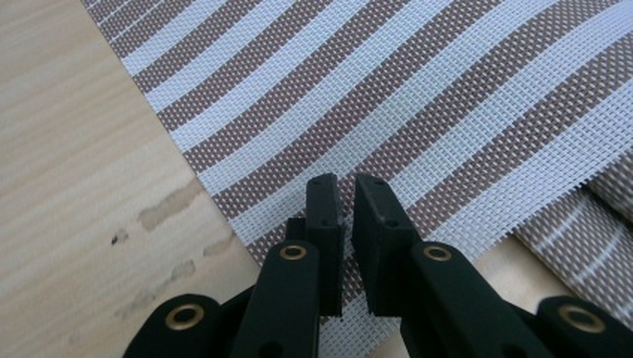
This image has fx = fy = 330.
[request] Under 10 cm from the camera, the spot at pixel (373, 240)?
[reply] yep
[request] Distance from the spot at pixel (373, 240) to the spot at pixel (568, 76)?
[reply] Straight line: 8 cm.
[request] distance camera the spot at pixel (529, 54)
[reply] 10 cm or so.
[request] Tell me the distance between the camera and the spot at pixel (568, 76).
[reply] 10 cm or so.
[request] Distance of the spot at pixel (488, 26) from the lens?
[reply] I'd estimate 11 cm.
